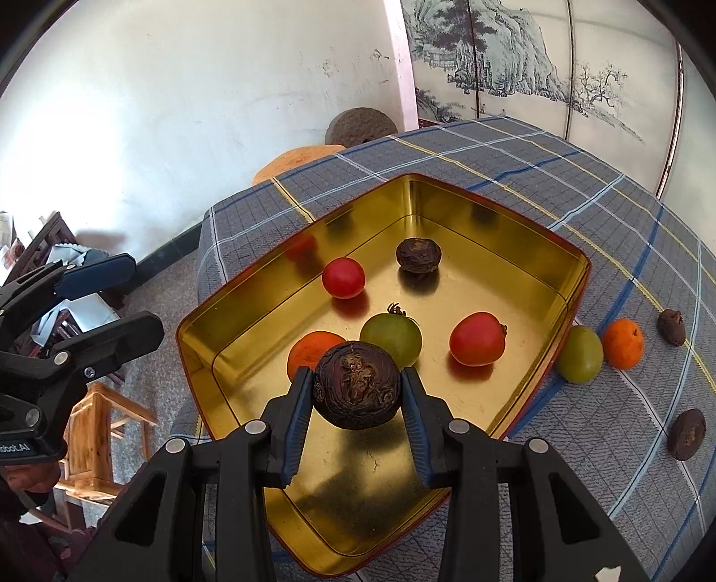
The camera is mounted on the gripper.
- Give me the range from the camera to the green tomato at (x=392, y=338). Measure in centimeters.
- 14.8 centimeters.
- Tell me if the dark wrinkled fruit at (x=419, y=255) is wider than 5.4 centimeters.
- No.
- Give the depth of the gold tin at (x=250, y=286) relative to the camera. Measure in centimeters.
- 18.5 centimeters.
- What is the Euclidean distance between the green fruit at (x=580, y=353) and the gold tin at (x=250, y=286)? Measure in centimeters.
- 22.0 centimeters.
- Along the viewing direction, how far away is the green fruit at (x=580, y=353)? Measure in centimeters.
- 11.9 centimeters.
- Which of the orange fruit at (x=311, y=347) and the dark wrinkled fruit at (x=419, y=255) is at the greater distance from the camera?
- The dark wrinkled fruit.
